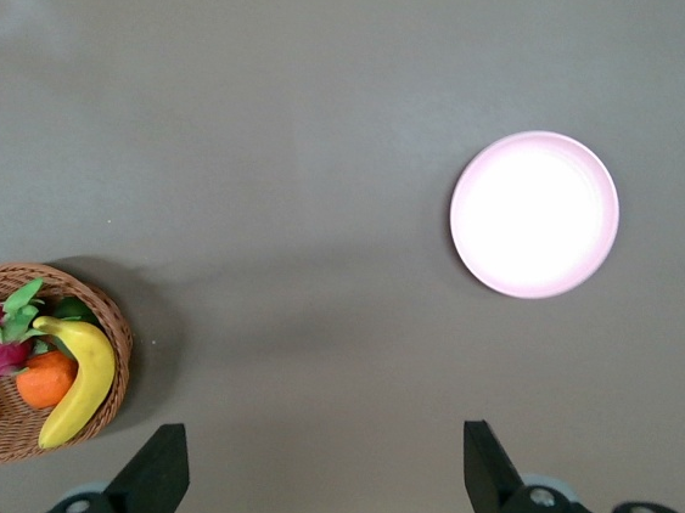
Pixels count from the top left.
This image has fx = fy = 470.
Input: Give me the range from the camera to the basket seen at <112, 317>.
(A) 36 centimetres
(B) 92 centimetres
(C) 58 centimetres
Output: (C)
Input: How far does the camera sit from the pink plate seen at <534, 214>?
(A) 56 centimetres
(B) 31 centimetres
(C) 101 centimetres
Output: (A)
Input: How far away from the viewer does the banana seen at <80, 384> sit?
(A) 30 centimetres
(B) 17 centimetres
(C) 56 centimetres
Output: (C)
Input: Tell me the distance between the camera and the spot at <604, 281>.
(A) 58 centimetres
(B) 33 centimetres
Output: (A)
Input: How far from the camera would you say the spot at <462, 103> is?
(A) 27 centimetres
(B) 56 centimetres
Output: (B)
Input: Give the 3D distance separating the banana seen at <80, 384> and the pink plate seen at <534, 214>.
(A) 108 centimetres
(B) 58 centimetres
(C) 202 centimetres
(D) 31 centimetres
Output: (B)
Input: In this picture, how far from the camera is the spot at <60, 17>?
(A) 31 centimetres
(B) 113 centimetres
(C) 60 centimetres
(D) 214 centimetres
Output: (C)
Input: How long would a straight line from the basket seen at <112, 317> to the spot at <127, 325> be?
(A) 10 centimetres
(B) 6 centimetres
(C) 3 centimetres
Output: (B)
